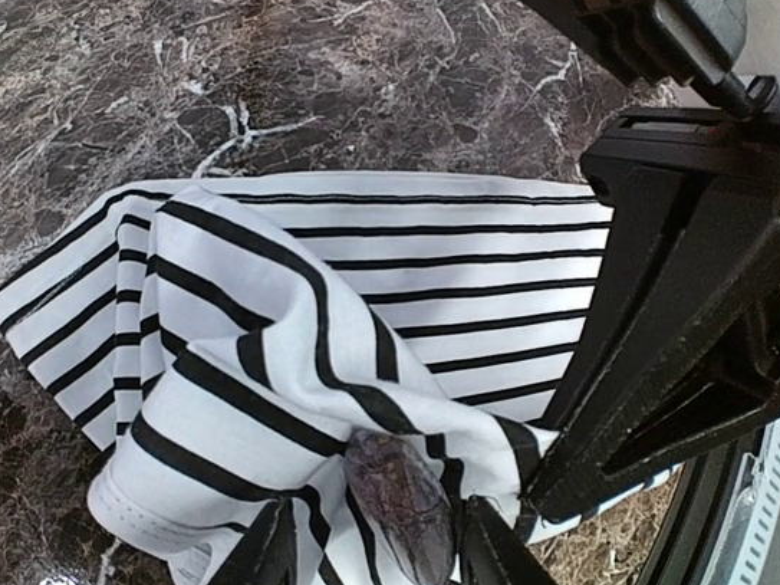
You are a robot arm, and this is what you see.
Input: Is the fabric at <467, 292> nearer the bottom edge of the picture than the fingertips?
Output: No.
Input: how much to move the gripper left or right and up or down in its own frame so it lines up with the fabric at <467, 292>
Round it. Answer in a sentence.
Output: Move the gripper 5 cm to the right and 3 cm down.
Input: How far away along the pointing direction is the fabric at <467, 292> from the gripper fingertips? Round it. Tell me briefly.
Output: Close to 16 cm.
